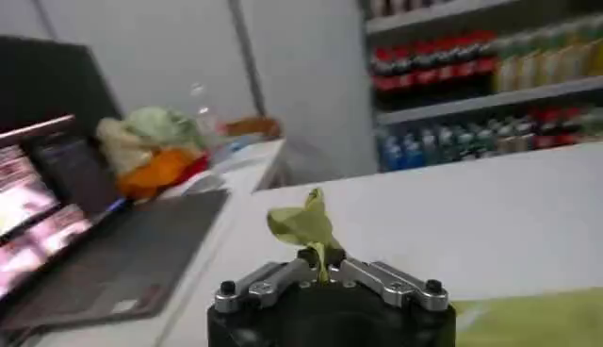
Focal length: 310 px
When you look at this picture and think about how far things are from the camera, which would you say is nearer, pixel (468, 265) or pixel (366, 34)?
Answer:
Pixel (468, 265)
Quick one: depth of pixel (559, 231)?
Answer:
About 14.5 inches
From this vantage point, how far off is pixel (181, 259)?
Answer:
About 18.3 inches
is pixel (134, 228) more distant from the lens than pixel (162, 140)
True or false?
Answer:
False
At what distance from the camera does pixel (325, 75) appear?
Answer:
About 70.5 inches
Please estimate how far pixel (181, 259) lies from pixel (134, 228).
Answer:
About 8.1 inches
